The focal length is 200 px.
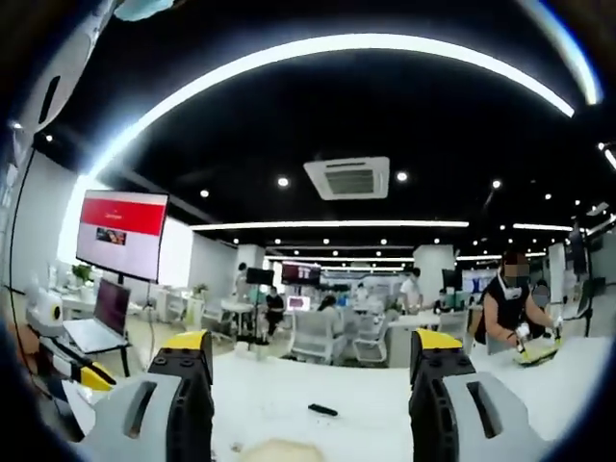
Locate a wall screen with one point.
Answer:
(123,231)

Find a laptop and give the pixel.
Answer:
(96, 322)

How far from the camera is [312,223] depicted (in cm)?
434.7

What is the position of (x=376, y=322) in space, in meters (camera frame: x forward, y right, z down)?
(2.557, 0.902, 1.170)

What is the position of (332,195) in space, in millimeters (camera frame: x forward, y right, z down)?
(2792, 291, -594)

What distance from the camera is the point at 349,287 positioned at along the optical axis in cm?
496.1

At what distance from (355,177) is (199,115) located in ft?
6.385

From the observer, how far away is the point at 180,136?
6.371 ft

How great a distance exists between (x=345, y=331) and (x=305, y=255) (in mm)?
2973

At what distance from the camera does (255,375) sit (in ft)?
2.622

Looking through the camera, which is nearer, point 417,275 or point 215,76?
point 215,76

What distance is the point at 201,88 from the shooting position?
1049mm

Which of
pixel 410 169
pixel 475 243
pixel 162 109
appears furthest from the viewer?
pixel 475 243

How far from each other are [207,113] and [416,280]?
439.9 cm

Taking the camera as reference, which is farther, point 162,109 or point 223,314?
point 223,314

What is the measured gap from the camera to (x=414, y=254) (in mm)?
4779

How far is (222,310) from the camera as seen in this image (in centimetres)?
343.4

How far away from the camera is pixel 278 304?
4.385 m

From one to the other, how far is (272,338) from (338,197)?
3.276 meters
